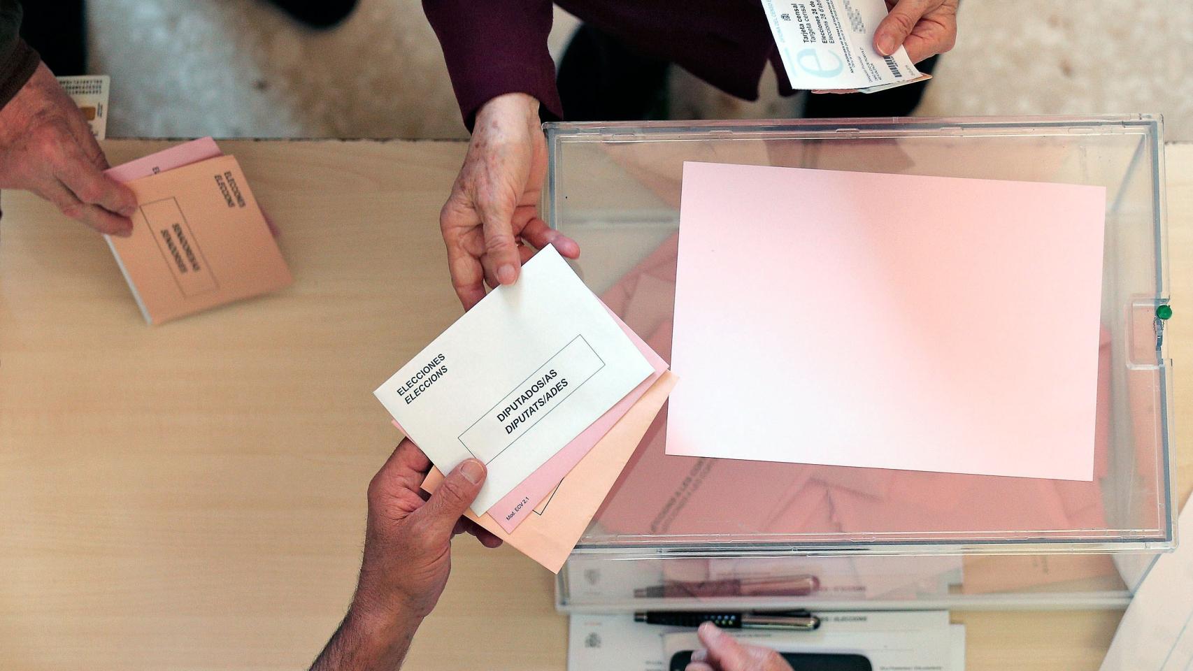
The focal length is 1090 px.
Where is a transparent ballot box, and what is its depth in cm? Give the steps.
Location: (872, 505)
Endpoints: (586, 282), (1168, 424)
Span in pixels = √((1168 − 586)² + (424 − 282)²) = 599 px
Real span ≈ 42.7 cm
Depth = focal length × real span / span in pixels = 1090 × 42.7 / 599 = 77.7 cm
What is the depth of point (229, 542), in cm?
88.6
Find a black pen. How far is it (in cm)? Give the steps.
Location: (731, 620)
Endpoints: (633, 615), (817, 622)
Span in pixels = √((817 − 633)² + (622 − 615)²) = 184 px
Real span ≈ 14.4 cm
Depth = focal length × real span / span in pixels = 1090 × 14.4 / 184 = 85.3 cm
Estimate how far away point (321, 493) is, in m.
0.89
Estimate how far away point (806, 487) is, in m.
0.75
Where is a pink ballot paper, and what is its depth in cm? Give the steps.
Location: (888, 319)
Endpoints: (677, 305), (1095, 337)
Span in pixels = √((1095 − 677)² + (337 − 305)²) = 419 px
Real span ≈ 29.3 cm
Depth = focal length × real span / span in pixels = 1090 × 29.3 / 419 = 76.2 cm
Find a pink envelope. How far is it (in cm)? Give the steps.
Location: (572, 449)
Endpoints: (498, 523), (655, 354)
Span in pixels = √((655 − 498)² + (523 − 354)²) = 231 px
Real span ≈ 15.5 cm
Depth = focal length × real span / span in pixels = 1090 × 15.5 / 231 = 73.1 cm
